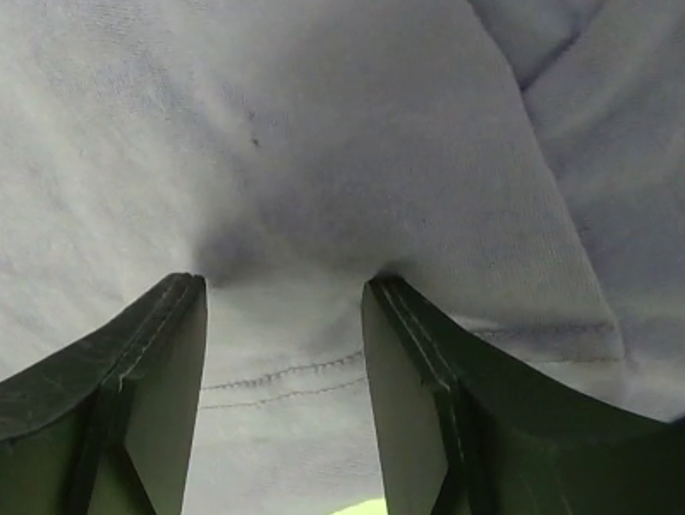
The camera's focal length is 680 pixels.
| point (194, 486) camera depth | 8.8 inches |
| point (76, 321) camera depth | 7.1 inches |
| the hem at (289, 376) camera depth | 6.9 inches |
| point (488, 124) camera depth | 5.0 inches |
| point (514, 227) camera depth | 5.3 inches |
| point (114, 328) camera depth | 4.1 inches |
